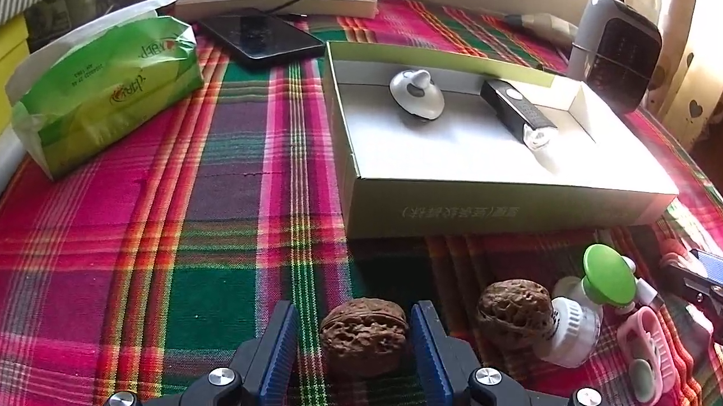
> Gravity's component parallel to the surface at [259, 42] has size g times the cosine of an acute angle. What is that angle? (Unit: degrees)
89
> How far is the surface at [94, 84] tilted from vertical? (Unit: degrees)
71
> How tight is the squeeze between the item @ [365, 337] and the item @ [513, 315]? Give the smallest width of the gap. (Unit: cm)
3.1
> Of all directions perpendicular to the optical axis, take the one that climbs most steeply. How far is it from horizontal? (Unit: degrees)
44
